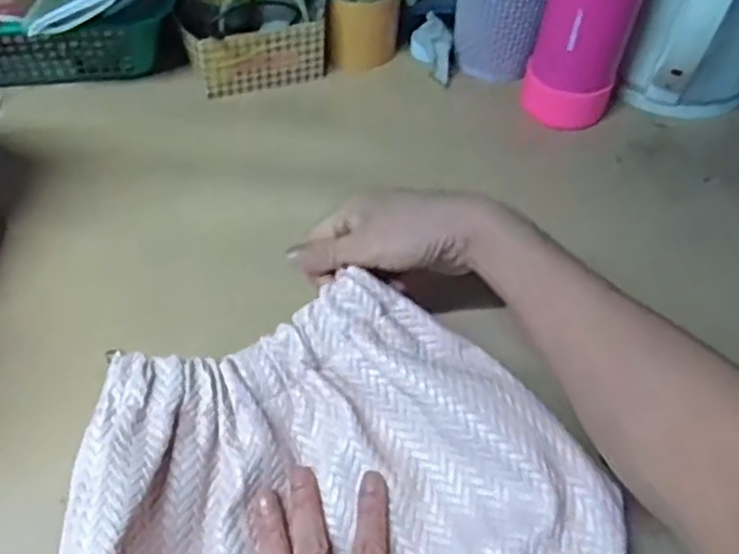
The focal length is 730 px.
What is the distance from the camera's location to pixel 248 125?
2.261 feet

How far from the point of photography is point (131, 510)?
14.41 inches

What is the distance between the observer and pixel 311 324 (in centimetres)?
44.8

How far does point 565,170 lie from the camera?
0.64 meters

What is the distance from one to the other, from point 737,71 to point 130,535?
0.62 meters

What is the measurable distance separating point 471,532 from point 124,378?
213 mm

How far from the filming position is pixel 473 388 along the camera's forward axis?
418mm

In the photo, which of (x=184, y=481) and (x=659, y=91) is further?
(x=659, y=91)

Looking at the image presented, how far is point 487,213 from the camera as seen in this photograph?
41.9cm

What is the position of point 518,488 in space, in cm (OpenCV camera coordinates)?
(7.9, 11.3, 40.1)

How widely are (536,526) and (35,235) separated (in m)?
0.43

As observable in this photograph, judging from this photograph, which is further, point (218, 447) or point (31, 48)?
point (31, 48)

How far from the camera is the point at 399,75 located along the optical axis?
725mm

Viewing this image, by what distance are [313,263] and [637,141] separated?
1.231 ft

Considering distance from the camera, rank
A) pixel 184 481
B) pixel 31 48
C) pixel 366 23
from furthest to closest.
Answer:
pixel 366 23, pixel 31 48, pixel 184 481

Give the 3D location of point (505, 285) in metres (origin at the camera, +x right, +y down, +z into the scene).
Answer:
(0.076, 0.004, 0.416)

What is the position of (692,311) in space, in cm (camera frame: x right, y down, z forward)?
(26.9, 2.8, 62.8)

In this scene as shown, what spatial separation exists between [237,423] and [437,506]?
0.12 metres

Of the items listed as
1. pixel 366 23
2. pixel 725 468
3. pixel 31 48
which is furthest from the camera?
pixel 366 23

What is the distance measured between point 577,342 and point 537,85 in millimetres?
359

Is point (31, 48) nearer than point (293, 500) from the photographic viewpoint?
No

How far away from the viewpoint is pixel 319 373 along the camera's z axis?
44.5 cm

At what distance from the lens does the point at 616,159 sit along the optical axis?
641 mm
